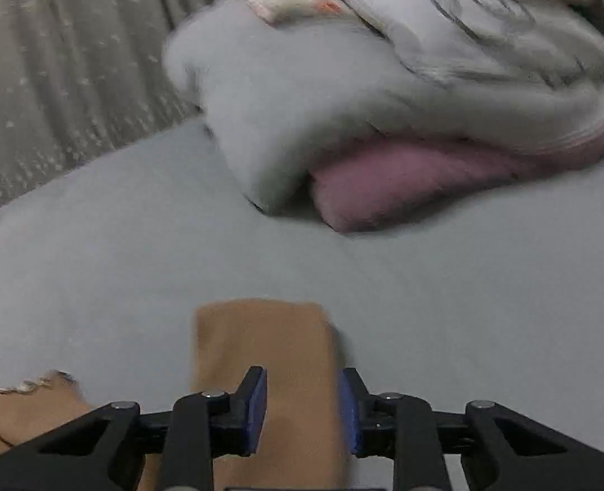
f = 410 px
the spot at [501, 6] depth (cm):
43.3
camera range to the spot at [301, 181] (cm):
48.9
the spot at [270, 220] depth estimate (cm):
58.3
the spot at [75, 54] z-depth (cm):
184.9
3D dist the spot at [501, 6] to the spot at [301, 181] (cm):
35.9
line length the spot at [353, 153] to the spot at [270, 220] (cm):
17.6
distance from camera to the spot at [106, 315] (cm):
47.5
